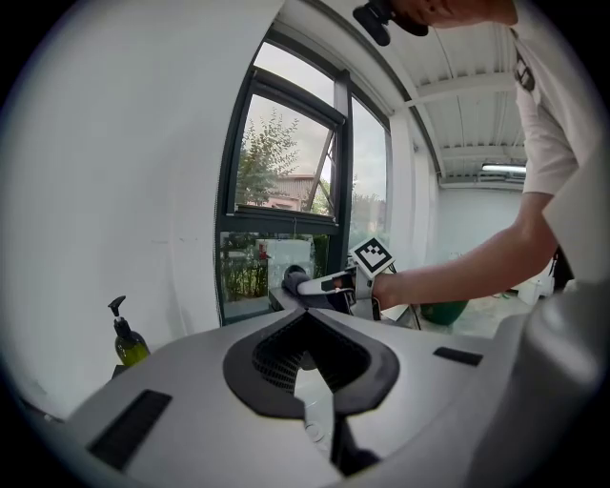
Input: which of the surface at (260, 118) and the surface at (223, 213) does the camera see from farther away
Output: the surface at (260, 118)
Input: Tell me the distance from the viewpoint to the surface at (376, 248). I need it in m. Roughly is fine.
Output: 0.25 metres
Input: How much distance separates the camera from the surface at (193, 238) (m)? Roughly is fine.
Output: 0.28 metres
